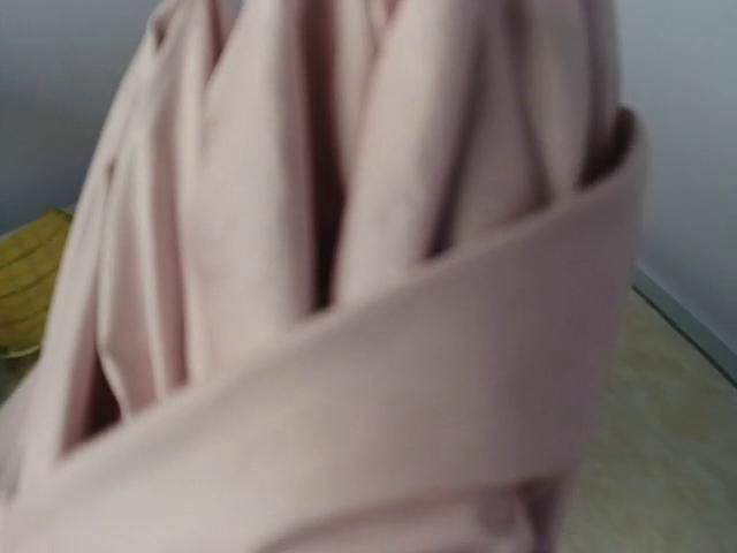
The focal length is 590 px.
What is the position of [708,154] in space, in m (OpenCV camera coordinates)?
(0.285, -0.101, 0.437)

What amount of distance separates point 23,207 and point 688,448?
81.0cm

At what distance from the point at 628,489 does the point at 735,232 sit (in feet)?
0.752

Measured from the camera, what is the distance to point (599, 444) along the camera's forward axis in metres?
0.442

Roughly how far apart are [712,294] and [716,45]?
0.222 meters

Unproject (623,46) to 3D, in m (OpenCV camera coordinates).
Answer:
(0.230, -0.204, 0.474)

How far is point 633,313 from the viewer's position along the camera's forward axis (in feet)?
1.725

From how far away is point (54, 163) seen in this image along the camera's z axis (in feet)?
2.321

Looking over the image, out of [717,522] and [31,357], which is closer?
[717,522]

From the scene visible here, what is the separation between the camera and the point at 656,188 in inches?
19.94

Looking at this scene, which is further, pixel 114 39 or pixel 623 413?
pixel 114 39

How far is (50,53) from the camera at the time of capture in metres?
0.622

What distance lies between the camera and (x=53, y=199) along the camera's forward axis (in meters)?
0.738

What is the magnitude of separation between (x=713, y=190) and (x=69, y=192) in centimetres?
75.6

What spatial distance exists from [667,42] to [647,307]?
244mm

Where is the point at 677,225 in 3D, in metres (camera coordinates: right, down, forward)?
(0.290, -0.048, 0.501)

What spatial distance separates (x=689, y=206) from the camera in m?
0.479

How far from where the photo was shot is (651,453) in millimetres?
430

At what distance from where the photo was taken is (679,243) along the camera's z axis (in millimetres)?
506

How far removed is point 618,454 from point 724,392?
122 millimetres

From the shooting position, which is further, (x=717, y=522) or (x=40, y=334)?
(x=40, y=334)
